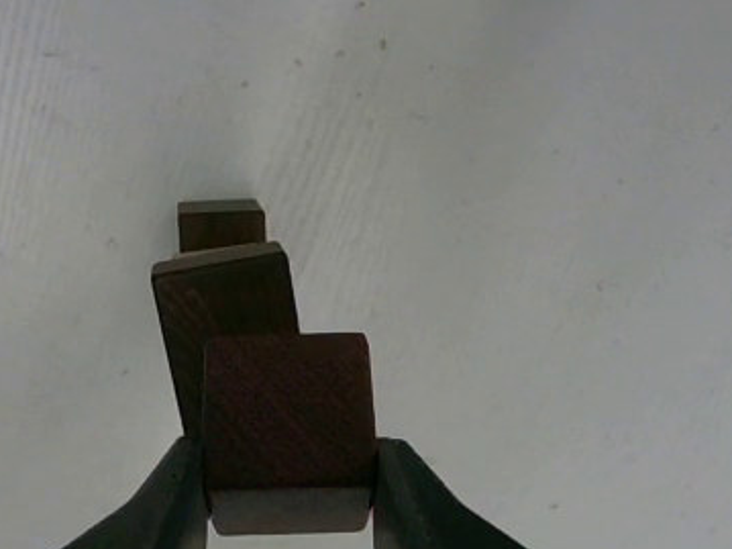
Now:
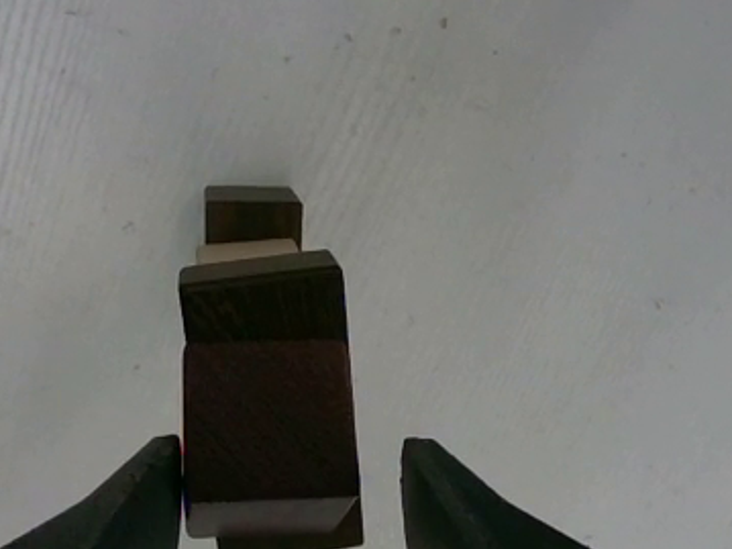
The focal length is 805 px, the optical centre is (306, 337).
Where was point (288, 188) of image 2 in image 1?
[253, 200]
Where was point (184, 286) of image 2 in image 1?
[155, 278]
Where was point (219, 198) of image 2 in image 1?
[190, 211]
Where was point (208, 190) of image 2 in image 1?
[181, 206]
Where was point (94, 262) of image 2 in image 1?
[81, 277]
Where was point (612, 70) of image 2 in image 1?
[538, 77]
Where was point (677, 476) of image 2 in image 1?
[632, 445]
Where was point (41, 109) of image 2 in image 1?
[26, 141]
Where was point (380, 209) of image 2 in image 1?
[337, 214]
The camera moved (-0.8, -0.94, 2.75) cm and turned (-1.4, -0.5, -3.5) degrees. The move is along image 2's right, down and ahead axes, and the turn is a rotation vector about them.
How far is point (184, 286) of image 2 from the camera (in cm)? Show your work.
Match in image 1: (155, 278)
Lens distortion: small
Without the rotation = (155, 278) rotated by (1.4, 0.5, 3.5) degrees = (166, 249)
Disparity in y = 249 − 286 = -37 px
Pixels from centre = 249 − 337 = -88 px
Depth = (focal length × move down − pixels from centre × move ahead) ÷ disparity = (805 × (-0.94) − (-88) × 2.75) ÷ (-37) = (-756.7 − (-242)) ÷ (-37) = -514.7 ÷ (-37) = 13.9 cm
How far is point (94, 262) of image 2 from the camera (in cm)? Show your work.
Match in image 1: (81, 277)
Lens distortion: small
Without the rotation = (81, 277) rotated by (1.4, 0.5, 3.5) degrees = (93, 244)
Disparity in y = 244 − 262 = -18 px
Pixels from centre = 244 − 337 = -93 px
Depth = (focal length × move down − pixels from centre × move ahead) ÷ disparity = (805 × (-0.94) − (-93) × 2.75) ÷ (-18) = (-756.7 − (-255.75)) ÷ (-18) = -500.95 ÷ (-18) = 27.8 cm
